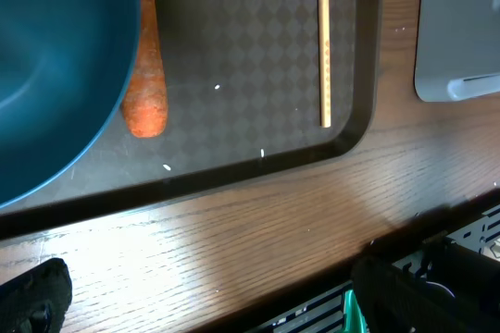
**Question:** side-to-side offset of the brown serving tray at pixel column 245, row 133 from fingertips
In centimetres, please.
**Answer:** right by 2.9

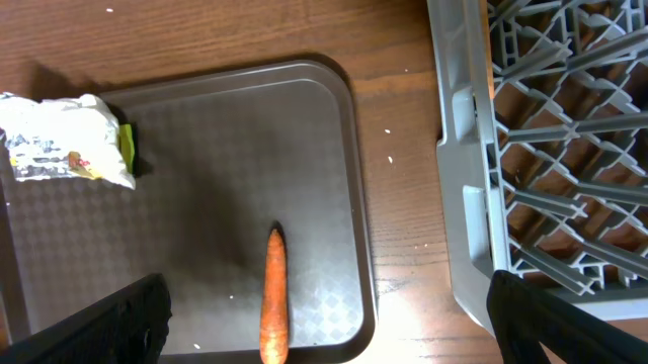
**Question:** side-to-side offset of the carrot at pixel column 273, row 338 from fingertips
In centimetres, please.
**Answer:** left by 4.6

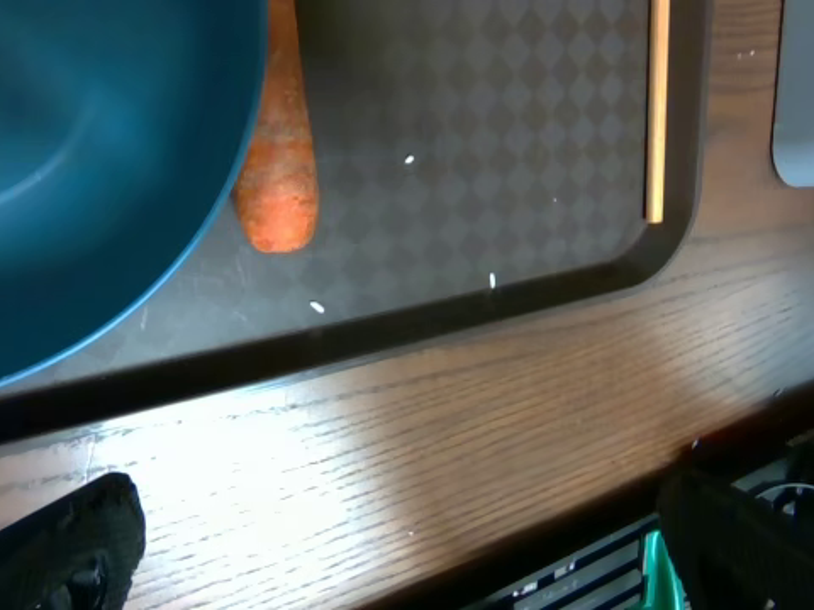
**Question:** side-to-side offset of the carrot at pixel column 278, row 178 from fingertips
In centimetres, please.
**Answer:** left by 3.8

